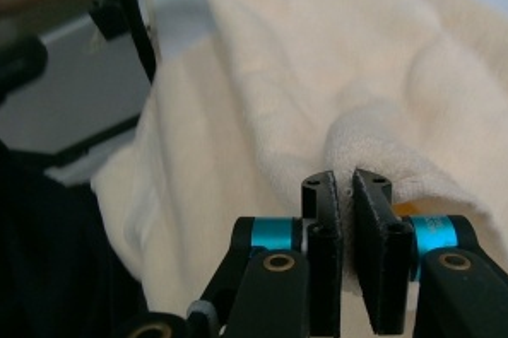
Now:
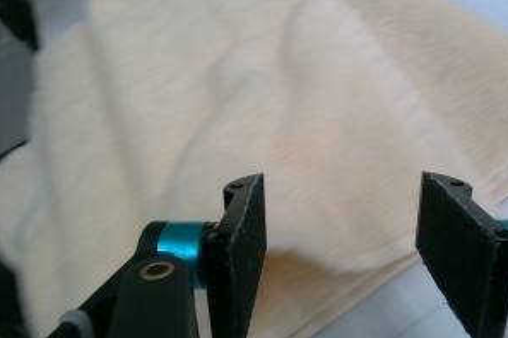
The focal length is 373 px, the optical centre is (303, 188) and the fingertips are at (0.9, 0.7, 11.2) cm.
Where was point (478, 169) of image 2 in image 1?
out of view
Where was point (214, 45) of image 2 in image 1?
[338, 77]
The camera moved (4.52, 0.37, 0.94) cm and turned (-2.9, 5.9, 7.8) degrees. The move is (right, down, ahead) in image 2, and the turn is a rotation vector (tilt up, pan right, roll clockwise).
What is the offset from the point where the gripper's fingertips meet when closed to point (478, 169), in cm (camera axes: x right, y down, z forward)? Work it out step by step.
Same point in image 1: out of view, so can't triangulate
Depth ≈ 16.2 cm
Right of the camera = (x − centre x) × depth / focal length = (478 − 303) × 16.2 / 373 = 7.6 cm
Down from the camera = (y − centre y) × depth / focal length = (169 − 188) × 16.2 / 373 = -0.8 cm
Offset = (right, down, depth) − fingertips = (7.6, -0.8, 16.2) − (0.9, 0.7, 11.2) = (6.7, -1.5, 5.0) cm
Would the fingertips close on that exact spot? no
